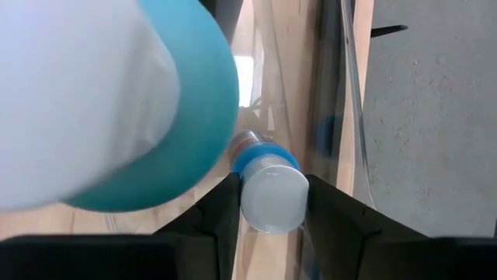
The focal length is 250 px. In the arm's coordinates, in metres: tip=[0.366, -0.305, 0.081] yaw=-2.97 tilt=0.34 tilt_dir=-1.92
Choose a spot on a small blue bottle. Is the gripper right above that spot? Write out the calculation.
Small blue bottle: at (267, 187)
Spot straight below the gripper: (272, 185)
Offset right in the image ≈ -0.007 m
Offset up in the image ≈ 0.004 m
Image right, in the arm's axes = (cos(yaw), sin(yaw)) = (cos(-2.97), sin(-2.97)) = (-0.985, -0.171)
Image up, in the arm's axes = (-sin(yaw), cos(yaw)) = (0.171, -0.985)
Move = offset right · image right + offset up · image up = -0.007 · (-0.985, -0.171) + 0.004 · (0.171, -0.985) = (0.008, -0.003) m
New position = tip + move = (0.366, -0.305) + (0.008, -0.003) = (0.374, -0.308) m
Distance to move = √(0.008² + (-0.003)²) = 0.009 m
Lined up (within 0.02 m)? 0.009 < 0.02, so yes
